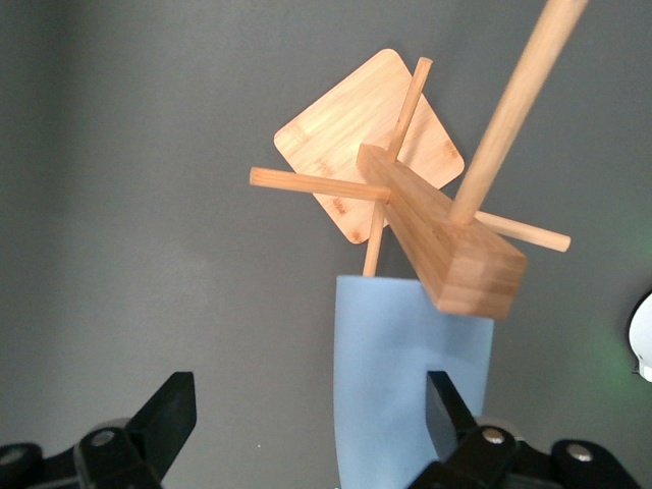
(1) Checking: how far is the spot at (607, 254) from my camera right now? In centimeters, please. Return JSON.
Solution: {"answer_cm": 50.0}
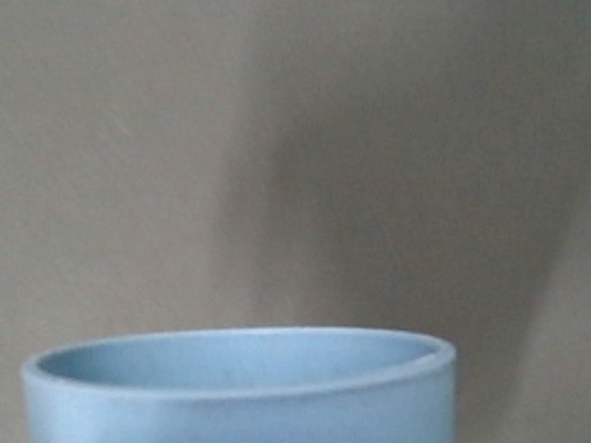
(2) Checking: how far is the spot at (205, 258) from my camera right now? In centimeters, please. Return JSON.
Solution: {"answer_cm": 22.4}
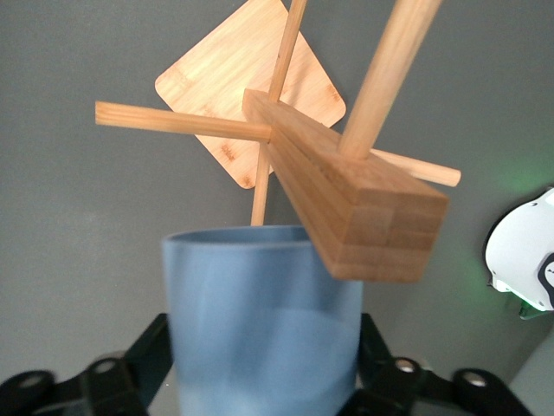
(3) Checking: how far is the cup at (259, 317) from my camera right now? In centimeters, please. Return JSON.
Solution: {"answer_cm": 10.3}
